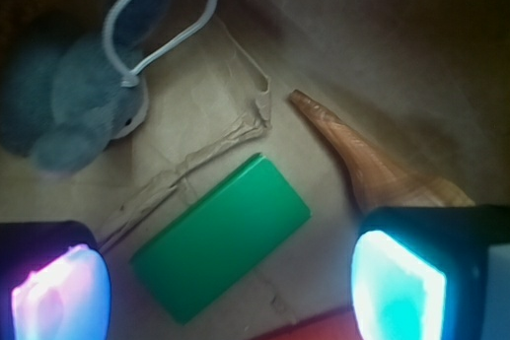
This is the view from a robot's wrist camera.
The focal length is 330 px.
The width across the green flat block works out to 3 centimetres.
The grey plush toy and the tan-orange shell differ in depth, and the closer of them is the grey plush toy.
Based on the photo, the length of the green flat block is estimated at 6 centimetres.
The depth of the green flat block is 11 centimetres.
